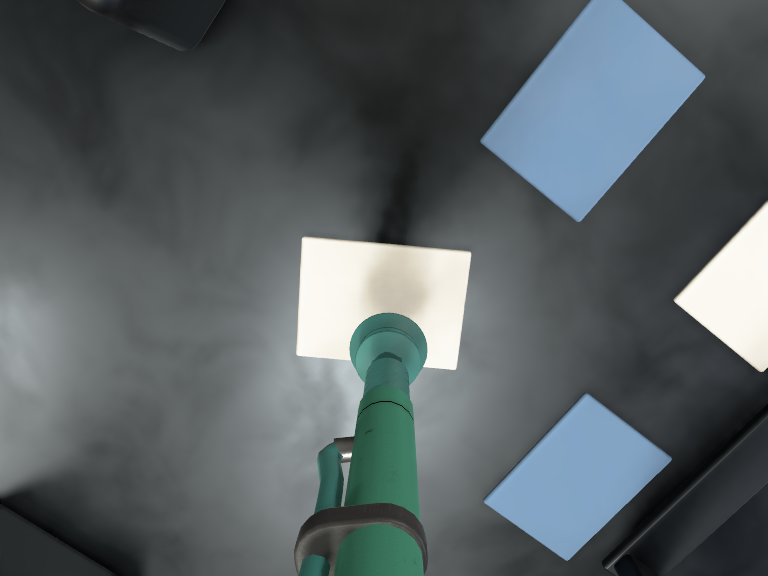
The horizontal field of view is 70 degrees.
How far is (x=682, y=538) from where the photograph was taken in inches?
11.29

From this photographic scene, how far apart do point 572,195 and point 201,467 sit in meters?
0.232

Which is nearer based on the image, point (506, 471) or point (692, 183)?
point (692, 183)

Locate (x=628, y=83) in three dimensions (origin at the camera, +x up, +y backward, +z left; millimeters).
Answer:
(88, -235, -105)

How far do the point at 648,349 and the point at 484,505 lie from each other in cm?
11.7

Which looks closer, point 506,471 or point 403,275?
point 403,275

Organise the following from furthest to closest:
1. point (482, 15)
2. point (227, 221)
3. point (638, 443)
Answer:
point (638, 443) → point (227, 221) → point (482, 15)

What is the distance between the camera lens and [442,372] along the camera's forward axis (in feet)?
0.896

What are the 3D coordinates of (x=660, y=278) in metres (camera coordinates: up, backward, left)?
(0.004, -0.259, -0.131)

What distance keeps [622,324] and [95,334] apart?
0.260 m

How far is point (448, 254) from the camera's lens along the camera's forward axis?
255 millimetres

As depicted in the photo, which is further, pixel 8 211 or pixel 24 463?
pixel 24 463

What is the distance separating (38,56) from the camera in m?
0.240

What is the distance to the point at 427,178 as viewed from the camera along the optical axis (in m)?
0.249

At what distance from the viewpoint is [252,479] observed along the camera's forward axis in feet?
0.954

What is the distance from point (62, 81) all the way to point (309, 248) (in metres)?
0.131

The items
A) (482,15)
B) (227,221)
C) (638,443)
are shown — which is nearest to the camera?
(482,15)

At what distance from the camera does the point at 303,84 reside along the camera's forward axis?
0.789 ft

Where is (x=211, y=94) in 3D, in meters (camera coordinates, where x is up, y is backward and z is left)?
(0.086, -0.243, 0.077)

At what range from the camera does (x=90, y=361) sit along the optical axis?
0.276 meters

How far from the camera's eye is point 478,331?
26.7cm

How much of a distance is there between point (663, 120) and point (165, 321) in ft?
0.817

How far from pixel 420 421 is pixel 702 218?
0.165 metres
